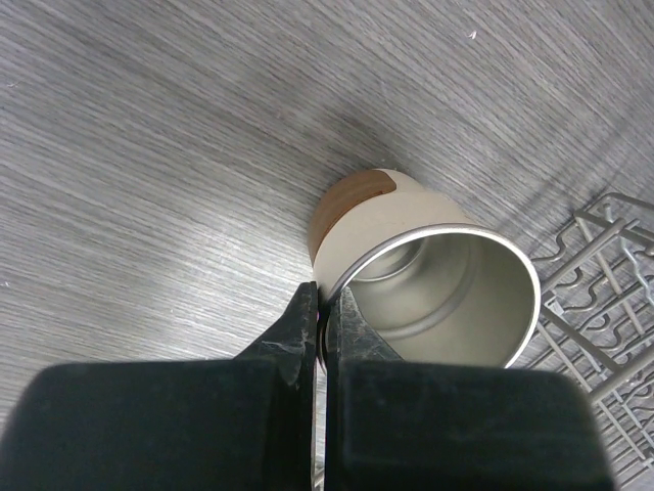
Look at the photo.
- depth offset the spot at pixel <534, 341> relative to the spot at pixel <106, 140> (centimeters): 13
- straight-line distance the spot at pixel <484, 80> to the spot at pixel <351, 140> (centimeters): 7
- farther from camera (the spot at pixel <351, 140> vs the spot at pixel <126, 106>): spot at pixel <351, 140>
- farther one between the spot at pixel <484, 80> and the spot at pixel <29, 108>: spot at pixel <484, 80>
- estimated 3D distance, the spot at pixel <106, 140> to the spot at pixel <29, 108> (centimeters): 3
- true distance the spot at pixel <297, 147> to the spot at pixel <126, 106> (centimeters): 7
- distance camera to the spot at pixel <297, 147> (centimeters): 18
